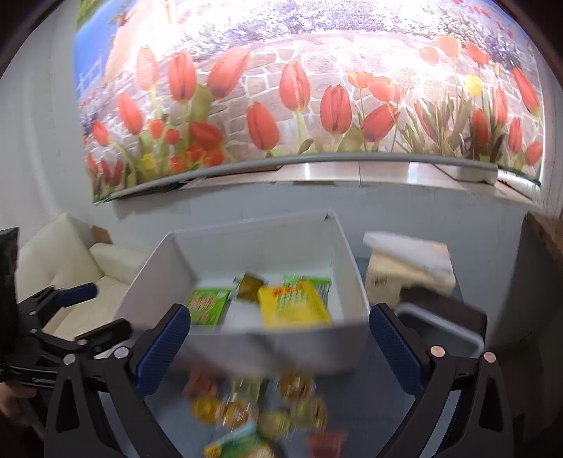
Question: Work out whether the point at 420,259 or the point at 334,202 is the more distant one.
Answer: Farther: the point at 334,202

